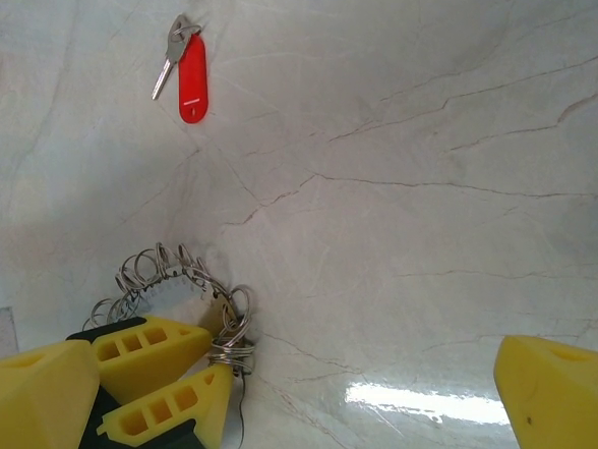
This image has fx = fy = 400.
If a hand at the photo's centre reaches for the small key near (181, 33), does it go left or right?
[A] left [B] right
A
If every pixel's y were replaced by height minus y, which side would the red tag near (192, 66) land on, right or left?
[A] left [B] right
A
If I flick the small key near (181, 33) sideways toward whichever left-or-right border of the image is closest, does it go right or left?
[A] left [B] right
A
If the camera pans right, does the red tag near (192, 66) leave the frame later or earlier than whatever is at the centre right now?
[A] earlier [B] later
A
